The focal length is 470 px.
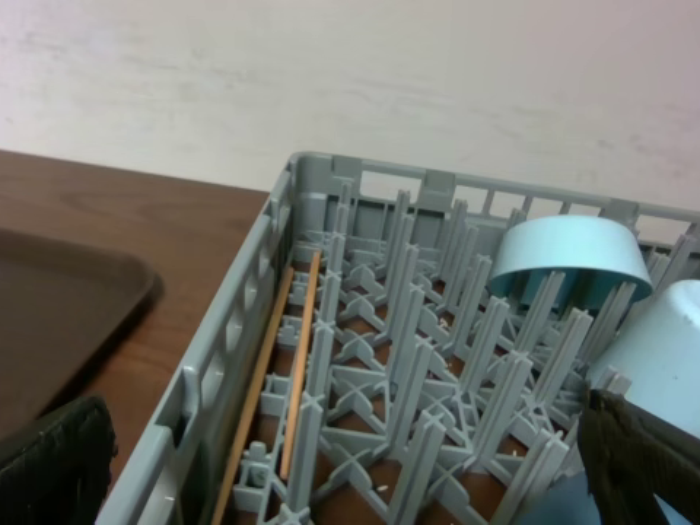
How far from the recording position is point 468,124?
560 mm

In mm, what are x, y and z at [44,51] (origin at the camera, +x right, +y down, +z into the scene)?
(-371, -256, 557)

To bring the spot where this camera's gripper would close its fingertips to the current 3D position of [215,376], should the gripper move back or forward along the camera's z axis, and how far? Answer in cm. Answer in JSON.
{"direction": "forward", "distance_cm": 13.9}

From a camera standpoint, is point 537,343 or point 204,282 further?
point 204,282

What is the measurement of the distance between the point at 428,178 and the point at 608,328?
0.699ft

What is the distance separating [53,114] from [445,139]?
50.0 cm

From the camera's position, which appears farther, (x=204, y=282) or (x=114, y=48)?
(x=114, y=48)

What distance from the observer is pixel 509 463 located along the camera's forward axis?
287mm

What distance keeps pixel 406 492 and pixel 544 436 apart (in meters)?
0.07

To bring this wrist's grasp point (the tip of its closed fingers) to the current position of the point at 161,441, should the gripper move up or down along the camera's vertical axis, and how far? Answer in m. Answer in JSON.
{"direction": "down", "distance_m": 0.030}

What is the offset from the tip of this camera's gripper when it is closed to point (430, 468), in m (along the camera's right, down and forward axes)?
(0.040, 0.059, 0.121)

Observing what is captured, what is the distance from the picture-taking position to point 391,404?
0.31 m

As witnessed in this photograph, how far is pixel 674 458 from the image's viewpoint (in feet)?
0.23

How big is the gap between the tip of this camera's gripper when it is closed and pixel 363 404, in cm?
21.7

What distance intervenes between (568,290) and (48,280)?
0.45 meters

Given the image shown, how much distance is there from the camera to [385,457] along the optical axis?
0.933ft

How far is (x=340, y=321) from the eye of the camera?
38.9 centimetres

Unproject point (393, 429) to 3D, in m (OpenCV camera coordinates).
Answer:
(0.025, 0.099, 0.281)

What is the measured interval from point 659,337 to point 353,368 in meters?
0.18

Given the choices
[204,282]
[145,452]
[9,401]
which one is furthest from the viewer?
[204,282]

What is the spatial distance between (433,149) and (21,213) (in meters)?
0.47

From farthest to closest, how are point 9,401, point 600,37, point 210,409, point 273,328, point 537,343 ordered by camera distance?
point 600,37, point 537,343, point 273,328, point 9,401, point 210,409

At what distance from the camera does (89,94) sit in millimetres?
577

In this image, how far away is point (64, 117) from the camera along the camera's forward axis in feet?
1.95

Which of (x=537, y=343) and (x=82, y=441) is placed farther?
(x=537, y=343)

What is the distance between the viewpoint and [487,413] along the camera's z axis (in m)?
0.28

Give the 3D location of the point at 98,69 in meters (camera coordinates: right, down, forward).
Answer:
(-0.306, -0.235, 0.562)
